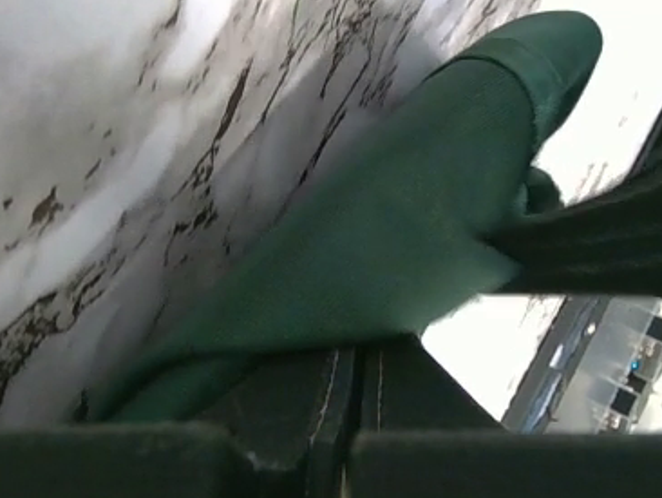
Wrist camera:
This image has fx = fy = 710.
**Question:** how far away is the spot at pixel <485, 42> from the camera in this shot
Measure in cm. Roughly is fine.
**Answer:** Estimated at 13 cm.

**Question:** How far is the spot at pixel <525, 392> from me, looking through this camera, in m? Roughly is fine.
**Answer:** It's roughly 0.41 m from the lens.

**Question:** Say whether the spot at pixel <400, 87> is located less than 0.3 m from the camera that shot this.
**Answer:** Yep.

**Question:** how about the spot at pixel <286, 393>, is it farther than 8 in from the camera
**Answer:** Nope.

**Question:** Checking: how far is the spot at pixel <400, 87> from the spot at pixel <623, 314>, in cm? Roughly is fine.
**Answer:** approx 54 cm

